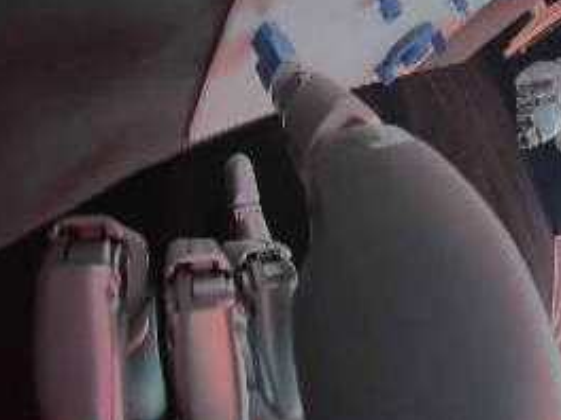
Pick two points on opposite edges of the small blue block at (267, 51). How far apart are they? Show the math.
Actual size ≈ 2.0 cm
Endpoints: (256, 66), (283, 34)
Size in the image = √((283 - 256)² + (66 - 34)²) = 42 px
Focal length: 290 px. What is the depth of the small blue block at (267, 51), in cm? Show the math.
Distance = focal length · actual size / size in the image = 290 · 2.0 / 42 = 13.8 cm
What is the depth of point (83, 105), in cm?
10.2
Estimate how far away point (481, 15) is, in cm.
38.1
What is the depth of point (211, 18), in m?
0.12
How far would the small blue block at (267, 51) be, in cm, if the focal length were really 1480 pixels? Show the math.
Distance = focal length · actual size / size in the image = 1480 · 2.0 / 42 = 70.5 cm
